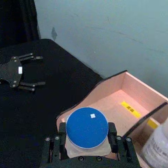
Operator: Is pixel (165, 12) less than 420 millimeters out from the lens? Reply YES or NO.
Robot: YES.
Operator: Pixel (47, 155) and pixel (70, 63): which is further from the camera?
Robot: Pixel (70, 63).
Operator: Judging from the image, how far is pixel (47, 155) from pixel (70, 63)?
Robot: 512 millimeters.
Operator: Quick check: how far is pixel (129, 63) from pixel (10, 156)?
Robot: 388 millimeters.
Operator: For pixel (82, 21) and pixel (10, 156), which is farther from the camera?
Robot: Pixel (82, 21).
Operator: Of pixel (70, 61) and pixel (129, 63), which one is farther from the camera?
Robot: Pixel (70, 61).
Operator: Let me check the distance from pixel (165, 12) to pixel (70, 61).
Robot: 406 millimeters.
